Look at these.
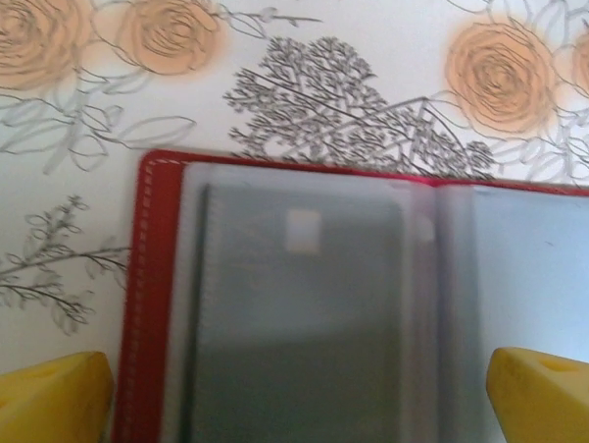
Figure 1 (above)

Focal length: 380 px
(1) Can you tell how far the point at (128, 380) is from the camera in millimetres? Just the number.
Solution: 96
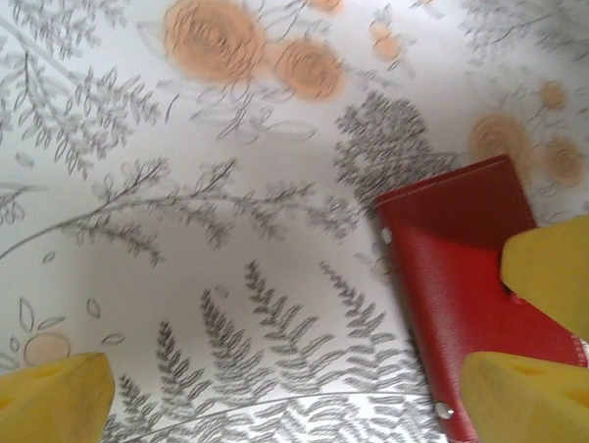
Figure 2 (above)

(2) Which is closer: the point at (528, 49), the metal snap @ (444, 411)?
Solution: metal snap @ (444, 411)
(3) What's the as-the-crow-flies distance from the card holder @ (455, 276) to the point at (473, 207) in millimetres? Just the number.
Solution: 30
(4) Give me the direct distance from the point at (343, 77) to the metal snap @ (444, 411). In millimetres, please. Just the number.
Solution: 146
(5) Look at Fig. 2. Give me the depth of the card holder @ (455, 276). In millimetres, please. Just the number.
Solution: 150
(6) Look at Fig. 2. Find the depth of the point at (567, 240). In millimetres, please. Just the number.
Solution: 96
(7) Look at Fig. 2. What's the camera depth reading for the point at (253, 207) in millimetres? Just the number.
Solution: 149
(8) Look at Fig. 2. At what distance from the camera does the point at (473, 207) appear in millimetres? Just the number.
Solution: 157
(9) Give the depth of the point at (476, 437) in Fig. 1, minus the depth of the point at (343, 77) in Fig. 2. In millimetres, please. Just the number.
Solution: -69
